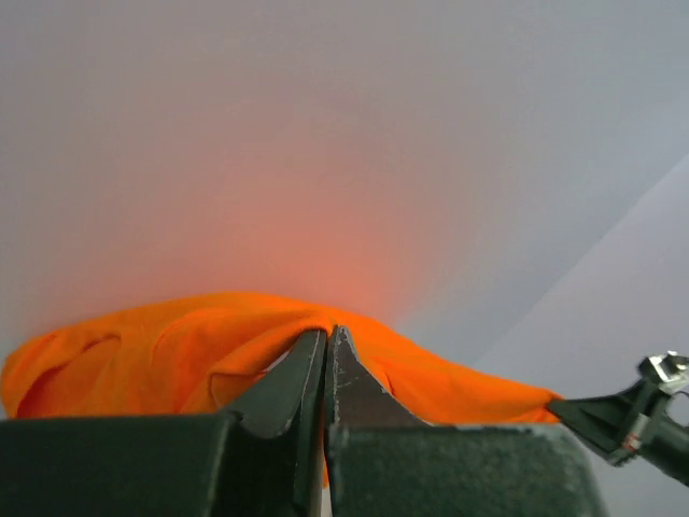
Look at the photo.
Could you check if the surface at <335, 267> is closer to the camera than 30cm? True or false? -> false
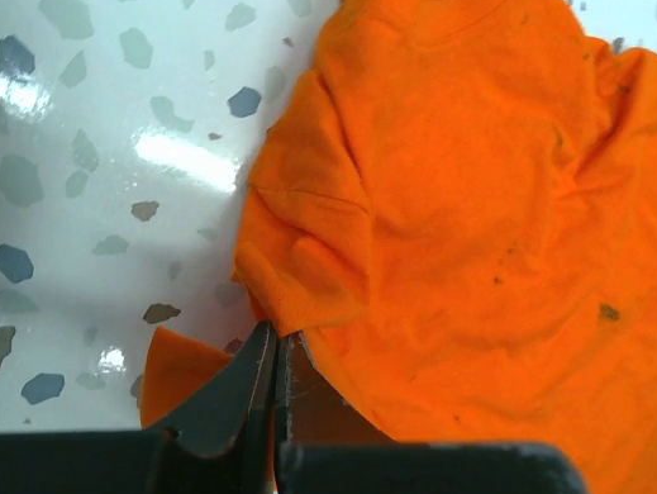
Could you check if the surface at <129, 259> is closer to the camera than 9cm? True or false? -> false
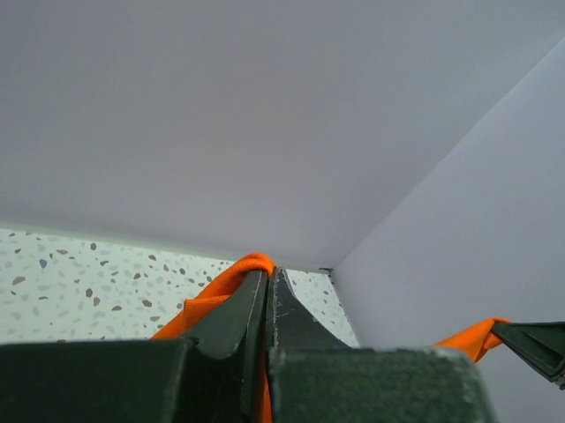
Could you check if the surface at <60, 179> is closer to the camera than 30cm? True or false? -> false
